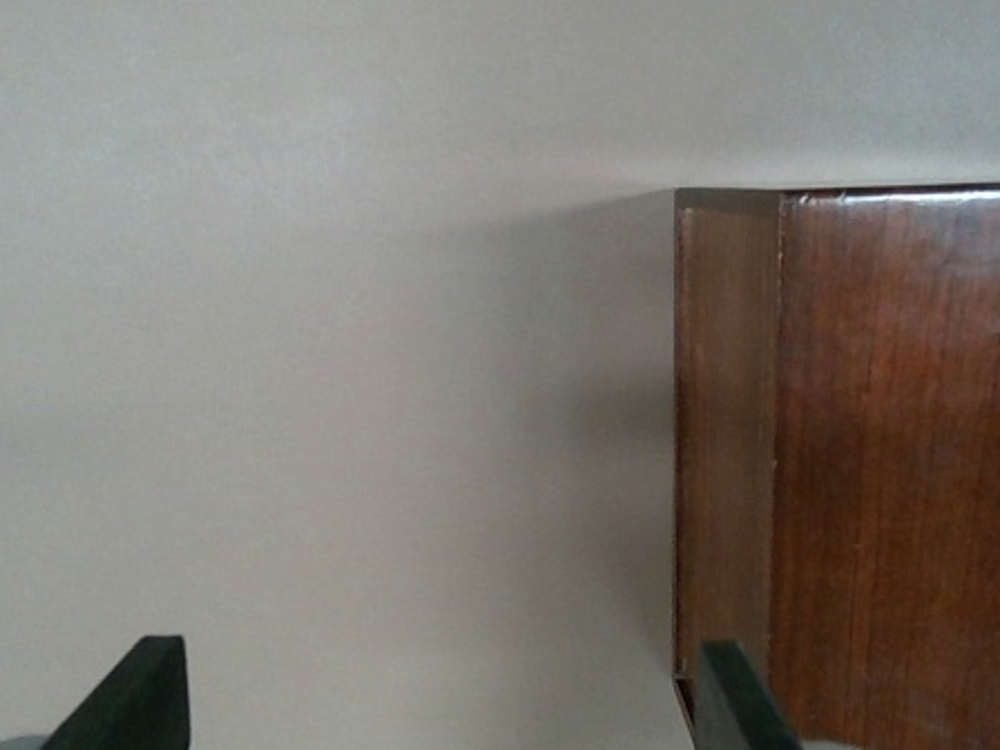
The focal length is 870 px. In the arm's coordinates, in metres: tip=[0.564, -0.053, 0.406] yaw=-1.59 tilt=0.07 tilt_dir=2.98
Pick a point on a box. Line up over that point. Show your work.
Box: pixel (981, 483)
Going straight down, the gripper lands at: (486, 352)
Offset right in the image ≈ 0.215 m
Offset up in the image ≈ -0.028 m
Image right, in the arm's axes = (cos(yaw), sin(yaw)) = (cos(-1.59), sin(-1.59)) = (-0.019, -1.000)
Image up, in the arm's axes = (-sin(yaw), cos(yaw)) = (1.000, -0.019)
Move = offset right * image right + offset up * image up = 0.215 * (-0.019, -1.000) + (-0.028) * (1.000, -0.019) = (-0.032, -0.214) m
New position = tip + move = (0.564, -0.053) + (-0.032, -0.214) = (0.532, -0.267) m
Distance to move = sqrt((-0.032)^2 + (-0.214)^2) = 0.216 m
Already lined up (within 0.02 m)? 0.216 >= 0.02, so no
